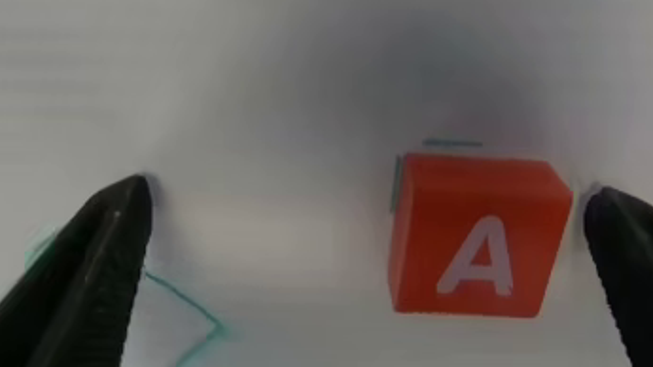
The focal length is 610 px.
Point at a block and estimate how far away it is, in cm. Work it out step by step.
Location: (481, 209)
Opposite edges: (474, 312), (484, 159)
Apparent size = sqrt((484 - 474)**2 + (312 - 159)**2) = 153 px
Real size ~ 3.0 cm
Distance from the camera = focal length * real size / apparent size = 610 * 3.0 / 153 = 12.0 cm
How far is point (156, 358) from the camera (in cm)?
14.7
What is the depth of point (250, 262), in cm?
13.4
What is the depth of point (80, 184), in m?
0.124
